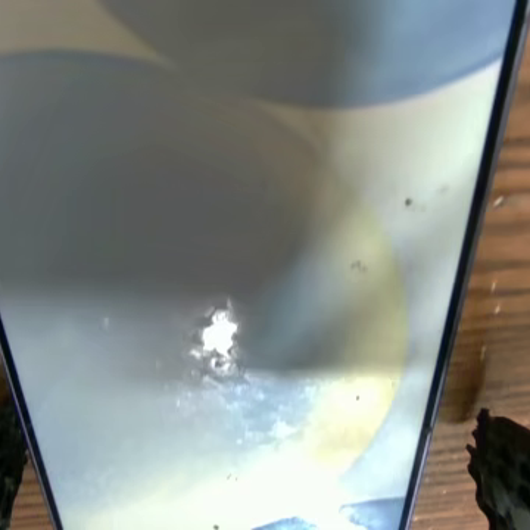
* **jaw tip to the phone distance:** 2.2 inches.
